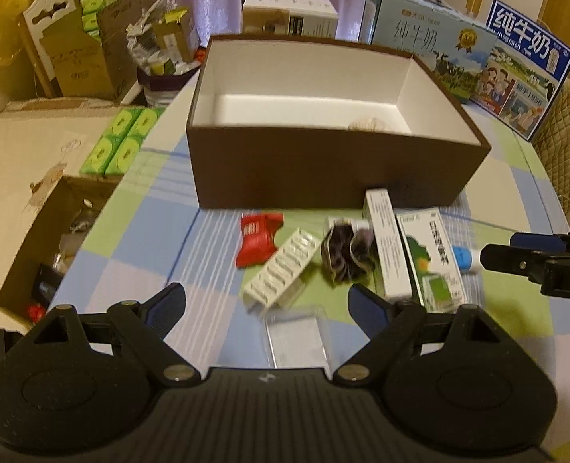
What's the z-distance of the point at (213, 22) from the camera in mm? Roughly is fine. 1280
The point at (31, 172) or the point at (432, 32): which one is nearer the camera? point at (432, 32)
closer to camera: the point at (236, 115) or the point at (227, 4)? point at (236, 115)
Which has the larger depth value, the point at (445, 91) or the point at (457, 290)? point at (445, 91)
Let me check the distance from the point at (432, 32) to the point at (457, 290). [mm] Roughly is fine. 490
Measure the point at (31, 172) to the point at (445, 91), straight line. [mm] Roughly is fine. 1096
